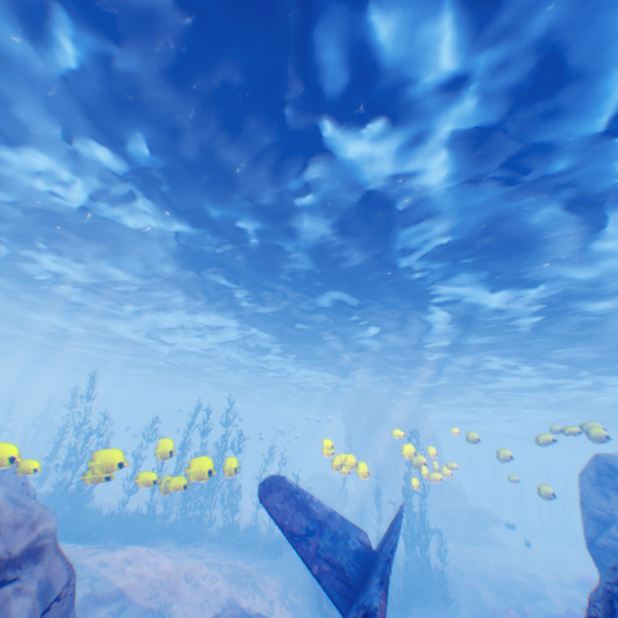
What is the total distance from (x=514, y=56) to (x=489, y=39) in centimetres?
69

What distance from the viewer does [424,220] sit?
10696 millimetres

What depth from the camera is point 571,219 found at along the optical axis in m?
9.87

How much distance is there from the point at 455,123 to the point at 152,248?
12925 millimetres

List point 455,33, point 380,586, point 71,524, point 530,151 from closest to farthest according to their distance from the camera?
point 380,586 → point 455,33 → point 530,151 → point 71,524

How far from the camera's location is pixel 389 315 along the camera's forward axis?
57.6 feet

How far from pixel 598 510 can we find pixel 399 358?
14537 millimetres

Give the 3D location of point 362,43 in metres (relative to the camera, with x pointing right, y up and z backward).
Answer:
(1.11, 5.51, -6.45)

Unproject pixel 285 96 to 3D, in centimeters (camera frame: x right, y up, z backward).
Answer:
(-57, 518, -760)

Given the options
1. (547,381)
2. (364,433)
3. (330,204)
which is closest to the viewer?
(330,204)

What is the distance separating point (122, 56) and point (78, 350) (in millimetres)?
37180

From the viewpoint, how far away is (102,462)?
22.5 ft

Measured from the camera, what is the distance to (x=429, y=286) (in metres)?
14.4

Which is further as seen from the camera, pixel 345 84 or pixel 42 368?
pixel 42 368

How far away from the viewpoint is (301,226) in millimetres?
11753

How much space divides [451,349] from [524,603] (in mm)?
13724

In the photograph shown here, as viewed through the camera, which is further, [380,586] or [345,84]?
[345,84]

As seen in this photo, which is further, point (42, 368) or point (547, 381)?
point (42, 368)

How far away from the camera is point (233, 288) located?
1698 cm

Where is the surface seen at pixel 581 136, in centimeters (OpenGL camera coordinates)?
(663, 419, -758)

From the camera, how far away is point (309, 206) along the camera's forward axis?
1080 centimetres

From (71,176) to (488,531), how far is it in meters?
41.2

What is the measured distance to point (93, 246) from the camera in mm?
14903
